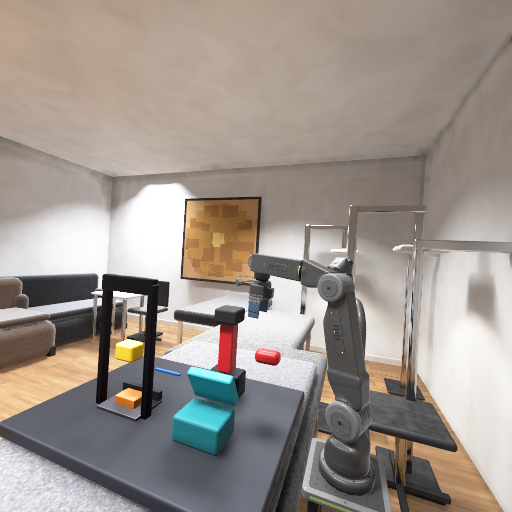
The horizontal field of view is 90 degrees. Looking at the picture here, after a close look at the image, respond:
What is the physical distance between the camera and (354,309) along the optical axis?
0.65m

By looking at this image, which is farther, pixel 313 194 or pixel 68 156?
pixel 68 156

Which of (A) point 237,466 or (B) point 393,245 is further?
(B) point 393,245

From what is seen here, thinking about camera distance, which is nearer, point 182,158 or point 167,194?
point 182,158

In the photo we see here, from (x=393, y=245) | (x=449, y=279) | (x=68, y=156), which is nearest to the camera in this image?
(x=449, y=279)

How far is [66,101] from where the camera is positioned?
2817 mm

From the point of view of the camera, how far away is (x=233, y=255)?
451.5 cm

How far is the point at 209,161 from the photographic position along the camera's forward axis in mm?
4387

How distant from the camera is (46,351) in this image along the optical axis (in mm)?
3234

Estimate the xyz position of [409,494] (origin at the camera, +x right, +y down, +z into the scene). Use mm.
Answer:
(961, 1494, 1603)

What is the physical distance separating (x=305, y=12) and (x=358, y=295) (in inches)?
132.64

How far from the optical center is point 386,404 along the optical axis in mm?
1678

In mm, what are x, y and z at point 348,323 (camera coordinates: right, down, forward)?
(228, 166, 630)

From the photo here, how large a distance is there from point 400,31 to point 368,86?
22.02 inches

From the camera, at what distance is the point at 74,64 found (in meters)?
2.24

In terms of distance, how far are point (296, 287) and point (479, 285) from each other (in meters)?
2.51

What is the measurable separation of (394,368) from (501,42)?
3.53m

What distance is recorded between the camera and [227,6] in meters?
1.63

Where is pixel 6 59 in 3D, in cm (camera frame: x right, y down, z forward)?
(-216.7, -170.7, 222.3)

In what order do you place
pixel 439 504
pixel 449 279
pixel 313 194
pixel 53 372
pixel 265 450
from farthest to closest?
pixel 313 194, pixel 53 372, pixel 449 279, pixel 439 504, pixel 265 450

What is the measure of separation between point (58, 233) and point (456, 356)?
19.867 ft

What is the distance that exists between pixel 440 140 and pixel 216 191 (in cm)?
341.1

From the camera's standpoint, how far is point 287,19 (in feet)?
5.57
